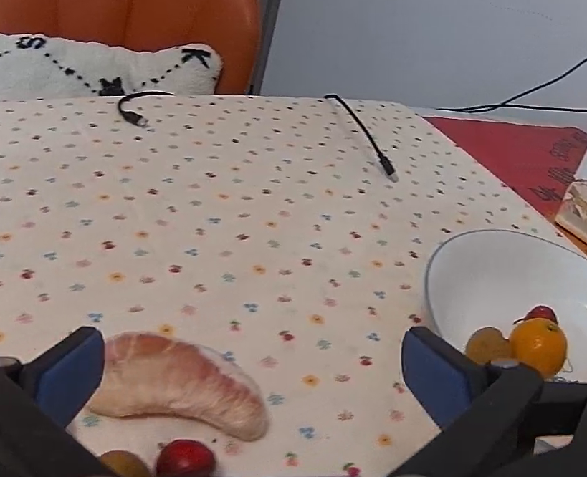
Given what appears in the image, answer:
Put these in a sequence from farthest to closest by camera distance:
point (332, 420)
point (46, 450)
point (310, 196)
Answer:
point (310, 196) > point (332, 420) > point (46, 450)

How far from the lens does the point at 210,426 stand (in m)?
0.228

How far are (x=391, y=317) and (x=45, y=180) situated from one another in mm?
254

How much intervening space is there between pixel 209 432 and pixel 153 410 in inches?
1.06

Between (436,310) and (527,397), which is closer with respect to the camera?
(527,397)

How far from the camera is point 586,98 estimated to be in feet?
2.890

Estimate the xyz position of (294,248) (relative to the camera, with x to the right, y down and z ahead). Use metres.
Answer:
(0.000, 0.006, 0.358)

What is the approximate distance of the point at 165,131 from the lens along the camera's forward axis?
45.7cm

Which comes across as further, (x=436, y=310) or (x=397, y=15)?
(x=397, y=15)

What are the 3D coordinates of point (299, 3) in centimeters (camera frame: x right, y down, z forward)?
(2.7, -78.0, 166.1)

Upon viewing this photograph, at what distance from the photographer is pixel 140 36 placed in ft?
2.800

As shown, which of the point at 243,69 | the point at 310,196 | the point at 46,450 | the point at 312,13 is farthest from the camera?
the point at 312,13

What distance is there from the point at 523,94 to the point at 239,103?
726 mm

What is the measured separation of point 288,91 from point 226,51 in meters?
0.985

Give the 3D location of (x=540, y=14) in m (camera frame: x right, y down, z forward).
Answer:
(0.509, -0.443, 0.932)

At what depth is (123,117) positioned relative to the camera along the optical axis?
1.506 feet

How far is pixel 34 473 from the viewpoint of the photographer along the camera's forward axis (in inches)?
2.45

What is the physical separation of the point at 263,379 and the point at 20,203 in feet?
0.661

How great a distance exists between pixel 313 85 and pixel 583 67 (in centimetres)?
93.6

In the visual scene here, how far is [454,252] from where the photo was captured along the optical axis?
1.090 feet

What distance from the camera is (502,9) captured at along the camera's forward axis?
3.312ft

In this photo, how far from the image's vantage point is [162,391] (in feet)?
0.731

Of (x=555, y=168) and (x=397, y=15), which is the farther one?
(x=397, y=15)
